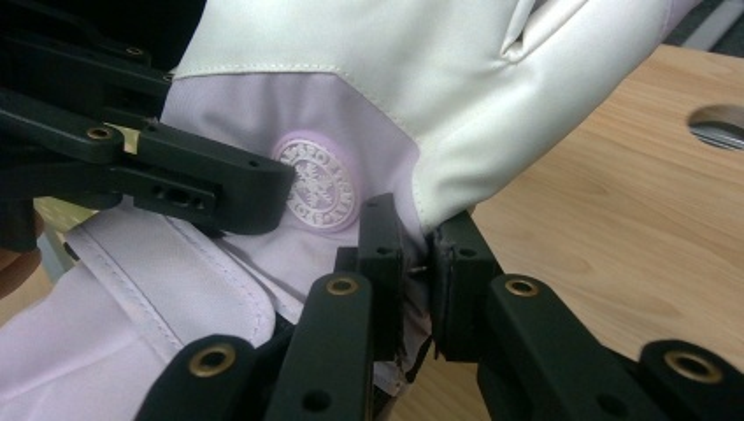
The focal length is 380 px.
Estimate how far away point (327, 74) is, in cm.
8.6
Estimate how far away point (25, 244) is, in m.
0.10
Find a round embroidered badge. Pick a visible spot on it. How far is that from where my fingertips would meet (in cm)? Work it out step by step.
Where the fingertips would meet: pixel (401, 232), depth ≈ 11.2 cm
Round embroidered badge: pixel (321, 202), depth ≈ 10.0 cm
Forward = object depth − fingertip depth = 10.0 − 11.2 = -1.2 cm
Right of the fingertips ≈ -2.2 cm
Down from the fingertips ≈ -0.9 cm
Distance = √(forward² + right² + down²) = √((-1.2)² + (-2.2)² + (-0.9)²) = 2.7 cm
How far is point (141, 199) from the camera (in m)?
0.09
